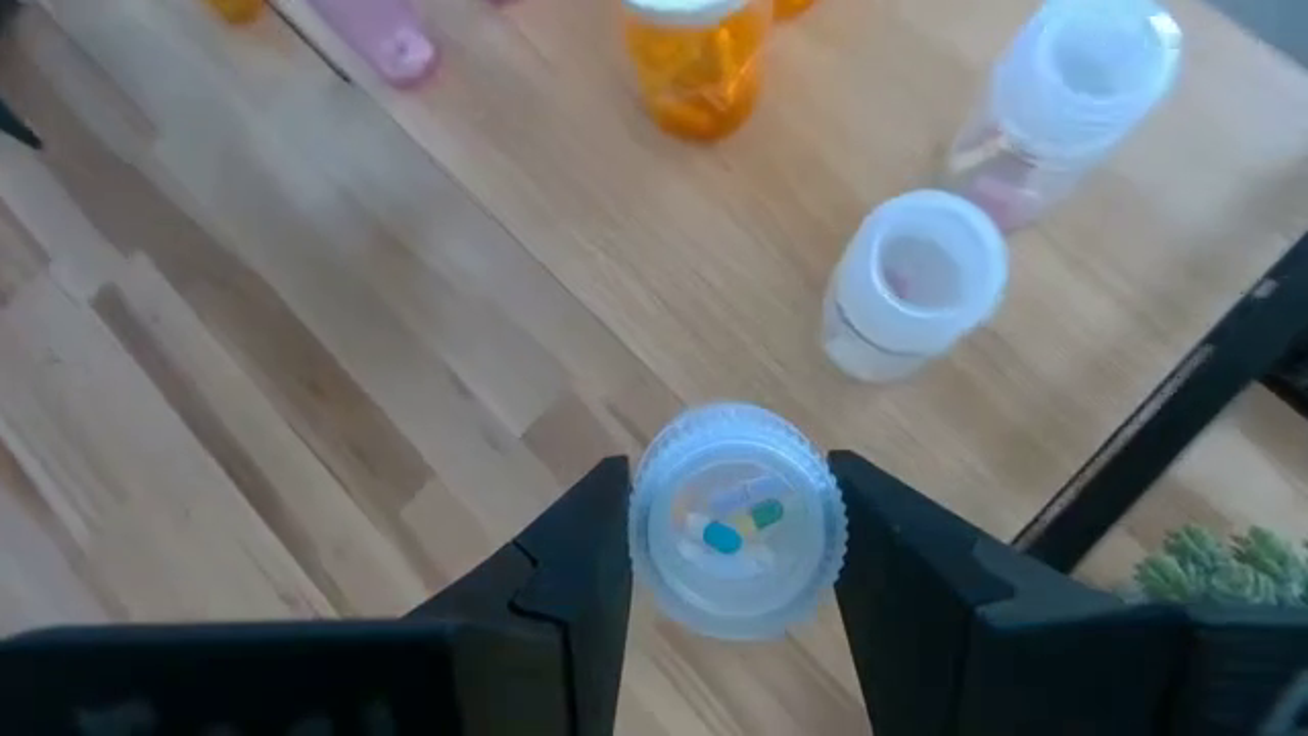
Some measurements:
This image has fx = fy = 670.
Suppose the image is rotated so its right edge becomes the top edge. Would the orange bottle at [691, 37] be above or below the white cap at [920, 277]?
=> below
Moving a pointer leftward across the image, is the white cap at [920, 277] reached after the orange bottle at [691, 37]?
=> no
